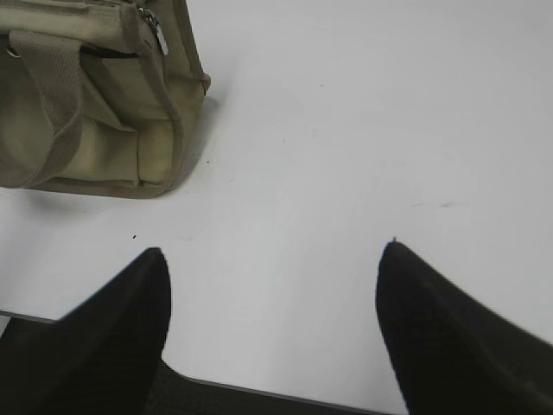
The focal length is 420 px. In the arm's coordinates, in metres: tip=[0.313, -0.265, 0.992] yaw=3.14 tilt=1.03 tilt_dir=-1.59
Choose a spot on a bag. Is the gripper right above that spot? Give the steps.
Bag: pixel (104, 82)
Spot straight below the gripper: (260, 406)
Error right in the picture ≈ -0.117 m
Error up in the picture ≈ 0.199 m
Picture right, in the arm's axes = (cos(yaw), sin(yaw)) = (cos(3.14), sin(3.14)) = (-1.000, 0.002)
Picture up, in the arm's axes = (-sin(yaw), cos(yaw)) = (-0.002, -1.000)
Move = error right × picture right + error up × picture up = -0.117 × (-1.000, 0.002) + 0.199 × (-0.002, -1.000) = (0.117, -0.199) m
New position = tip + move = (0.313, -0.265) + (0.117, -0.199) = (0.430, -0.464) m
Distance to move = √(0.117² + (-0.199)²) = 0.231 m
Lined up (within 0.02 m)? 0.231 ≥ 0.02, so no
